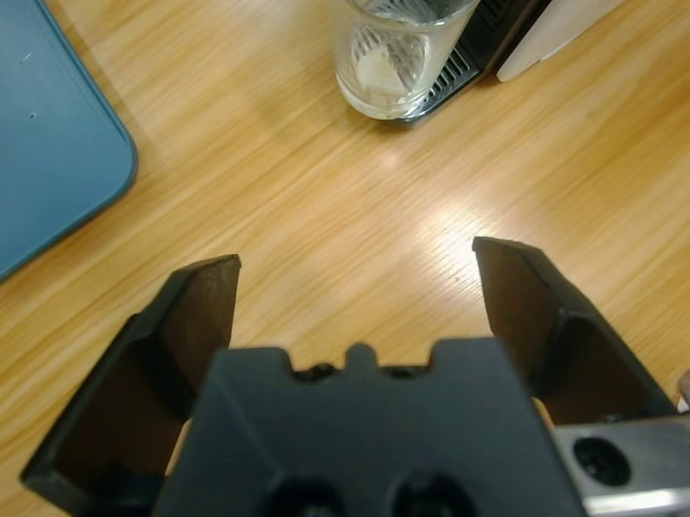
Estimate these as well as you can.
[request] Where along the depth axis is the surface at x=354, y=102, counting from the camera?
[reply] approximately 208 mm
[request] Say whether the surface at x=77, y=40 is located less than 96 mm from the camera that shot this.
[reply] no
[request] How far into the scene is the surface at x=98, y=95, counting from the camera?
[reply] approximately 213 mm
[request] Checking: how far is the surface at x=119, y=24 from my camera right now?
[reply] approximately 221 mm
